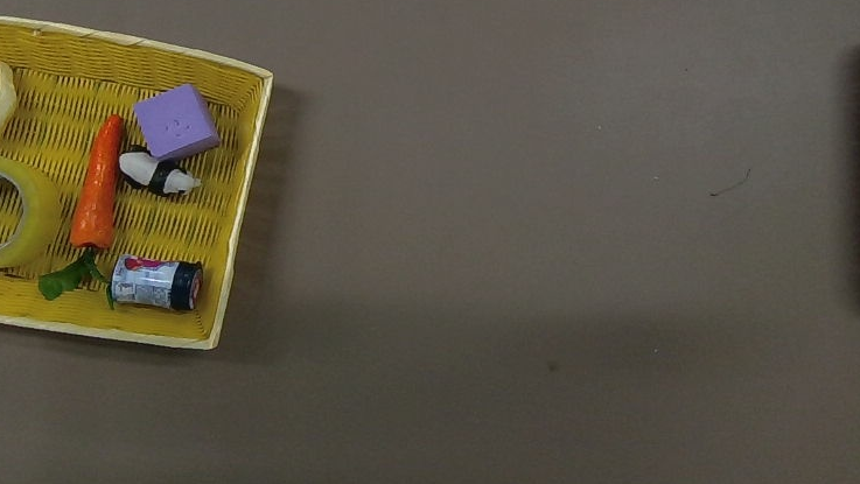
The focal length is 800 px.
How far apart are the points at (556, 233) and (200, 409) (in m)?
0.421
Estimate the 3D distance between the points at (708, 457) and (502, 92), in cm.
44.4
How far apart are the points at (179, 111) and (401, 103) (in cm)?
23.8
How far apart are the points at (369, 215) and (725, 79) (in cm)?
42.4
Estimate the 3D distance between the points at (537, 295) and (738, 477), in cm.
27.6
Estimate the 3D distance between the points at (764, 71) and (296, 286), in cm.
57.0
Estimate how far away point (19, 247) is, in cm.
80.6
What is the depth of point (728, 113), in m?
0.891
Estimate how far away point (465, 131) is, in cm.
88.5
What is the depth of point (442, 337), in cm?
85.2
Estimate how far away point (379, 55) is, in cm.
89.4
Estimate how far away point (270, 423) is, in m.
0.840
